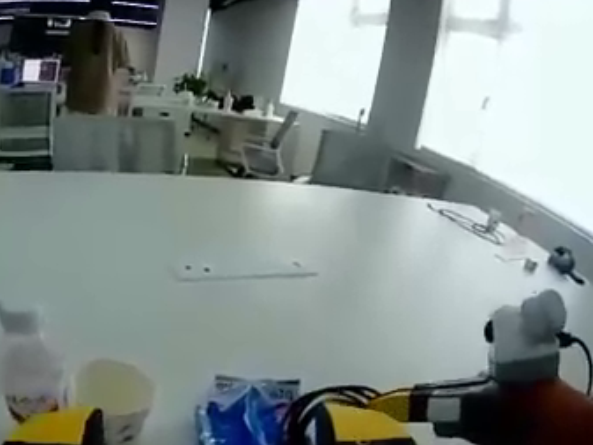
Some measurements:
Q: What's the camera depth reading for the surface at (64,29)?
A) 8.5 ft
B) 5.0 ft
A: A
Q: what's the real distance the surface at (64,29) to the surface at (430,176)
A) 24.0 ft
B) 11.1 ft
A: B
Q: dist the surface at (308,247) to the surface at (458,164)?
A) 16.3 ft
B) 7.9 ft
A: B
